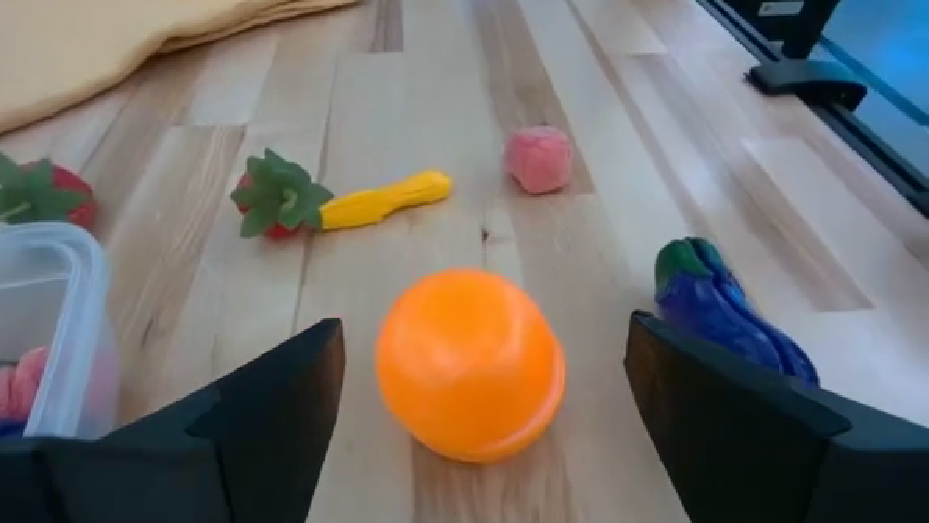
<question>What's the forward offset of the small strawberry @ (x=42, y=192) from the fingertips along the tool axis? Use a full sentence.</question>
<answer>Along the gripper's pointing direction, the small strawberry @ (x=42, y=192) lies ahead of the fingertips by 4.1 inches.</answer>
<question>whats the distance gripper tips -> the cloth @ (x=42, y=44)
Tell me briefly.</question>
<answer>Distance from the fingertips to the cloth @ (x=42, y=44): 14.8 inches.</answer>
<question>What is the two-direction offset between the gripper axis and the small strawberry @ (x=42, y=192)? Use a full sentence.</question>
<answer>Centering the claw on the small strawberry @ (x=42, y=192) means moving it 6.7 inches left and 0.3 inches up.</answer>
<question>How far am I from the orange @ (x=469, y=348), measured at the fingertips? Use a full sentence.</question>
<answer>The gap from the gripper tips to the orange @ (x=469, y=348) is around 0.8 inches.</answer>
